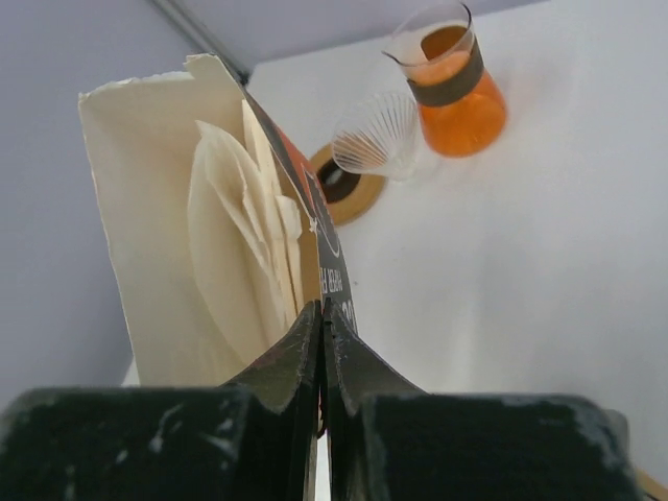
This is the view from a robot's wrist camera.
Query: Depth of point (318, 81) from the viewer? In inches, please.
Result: approximately 24.1 inches
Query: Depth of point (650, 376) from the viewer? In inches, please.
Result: approximately 11.4 inches
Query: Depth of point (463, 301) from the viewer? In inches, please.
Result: approximately 14.9 inches
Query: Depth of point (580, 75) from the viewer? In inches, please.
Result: approximately 15.9 inches
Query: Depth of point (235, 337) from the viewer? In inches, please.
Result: approximately 6.6 inches
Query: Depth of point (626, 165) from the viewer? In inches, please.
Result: approximately 13.8 inches
